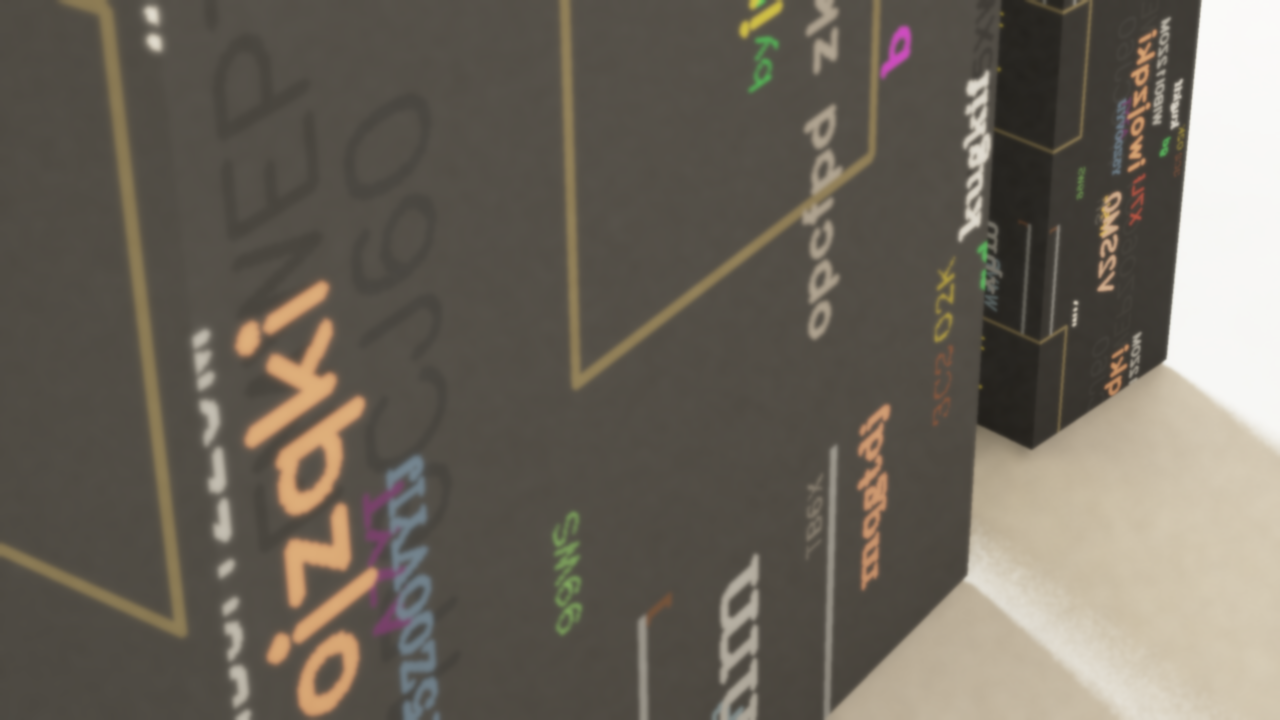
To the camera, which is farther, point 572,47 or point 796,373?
point 796,373

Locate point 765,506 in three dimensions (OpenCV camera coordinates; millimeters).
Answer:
(17, 19, 388)

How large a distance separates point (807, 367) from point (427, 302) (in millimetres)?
91

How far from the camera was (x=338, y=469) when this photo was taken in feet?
0.993

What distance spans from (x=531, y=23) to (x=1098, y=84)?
0.170 metres

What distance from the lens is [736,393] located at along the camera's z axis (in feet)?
1.219

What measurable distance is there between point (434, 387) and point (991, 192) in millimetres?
174

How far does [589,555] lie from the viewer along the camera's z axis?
1.156 feet

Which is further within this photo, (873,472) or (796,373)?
(873,472)

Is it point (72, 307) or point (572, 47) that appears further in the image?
point (572, 47)

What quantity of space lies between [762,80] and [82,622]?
105 millimetres

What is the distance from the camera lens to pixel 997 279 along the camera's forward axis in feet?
1.552

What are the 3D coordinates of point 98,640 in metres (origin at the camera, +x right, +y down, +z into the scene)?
(-0.057, 0.030, 0.309)

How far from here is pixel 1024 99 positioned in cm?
45.3

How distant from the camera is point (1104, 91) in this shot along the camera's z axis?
18.04 inches

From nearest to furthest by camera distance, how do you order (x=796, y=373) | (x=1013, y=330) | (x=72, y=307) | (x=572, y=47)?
1. (x=72, y=307)
2. (x=572, y=47)
3. (x=796, y=373)
4. (x=1013, y=330)

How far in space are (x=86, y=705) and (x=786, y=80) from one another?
11.3 cm

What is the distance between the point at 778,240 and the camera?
14.51 inches

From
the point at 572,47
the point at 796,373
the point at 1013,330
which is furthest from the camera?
the point at 1013,330

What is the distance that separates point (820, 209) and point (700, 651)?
6.0 centimetres

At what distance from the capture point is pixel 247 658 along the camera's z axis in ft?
0.981

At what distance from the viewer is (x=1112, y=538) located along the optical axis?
463 millimetres

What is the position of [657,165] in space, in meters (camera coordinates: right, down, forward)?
(0.002, -0.022, 0.338)
